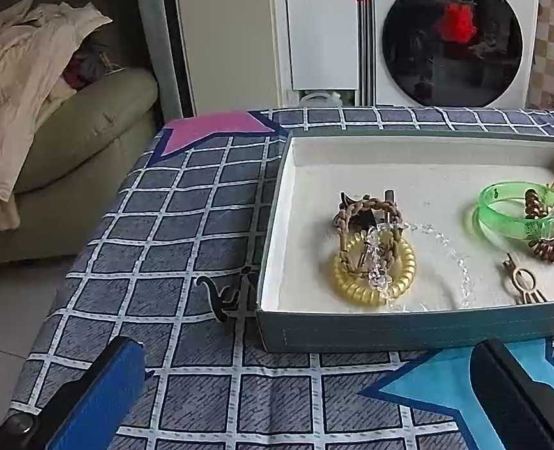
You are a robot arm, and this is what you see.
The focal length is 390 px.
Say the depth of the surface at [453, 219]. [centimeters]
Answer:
Estimated at 28.3 centimeters.
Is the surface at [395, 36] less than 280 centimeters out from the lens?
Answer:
yes
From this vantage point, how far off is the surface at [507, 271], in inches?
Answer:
The surface at [507, 271] sits about 9.2 inches away.
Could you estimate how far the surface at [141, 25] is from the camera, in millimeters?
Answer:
It's about 1055 millimeters away.
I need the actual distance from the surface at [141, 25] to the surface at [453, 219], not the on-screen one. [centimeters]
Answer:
Somewhere around 113.2 centimeters.
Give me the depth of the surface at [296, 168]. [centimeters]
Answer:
I'd say 36.9 centimeters.
